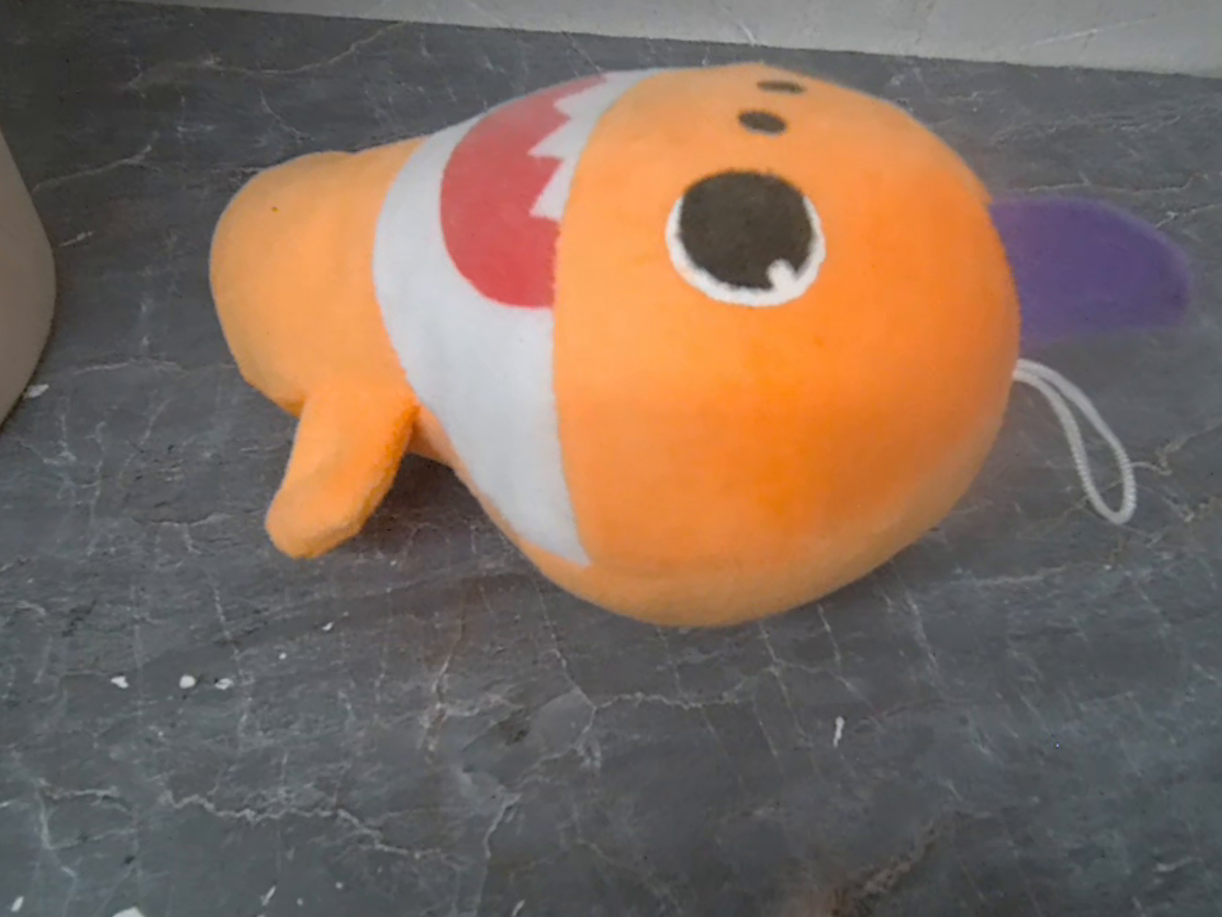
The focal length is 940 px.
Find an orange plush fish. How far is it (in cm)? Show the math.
Position in the image: (658, 296)
Endpoints: (650, 71), (775, 611)
Span in pixels = sqrt((775 - 650)**2 + (611 - 71)**2) = 554 px
Physical span ~ 9.2 cm
Depth = focal length * physical span / span in pixels = 940 * 9.2 / 554 = 15.6 cm
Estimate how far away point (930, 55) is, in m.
0.431
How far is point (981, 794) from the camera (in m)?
0.192
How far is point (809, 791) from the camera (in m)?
0.190
